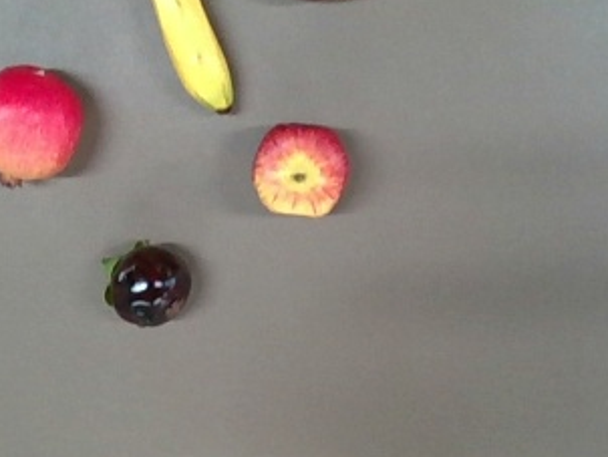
Q: Pushing it away from the image centre, which direction does the plain red round fruit at (27, 123) go: right or left?
A: Left.
Q: Which side edge of the image is the plain red round fruit at (27, 123) not nearer to than the small dark round fruit at (152, 284), right or left?
A: Right.
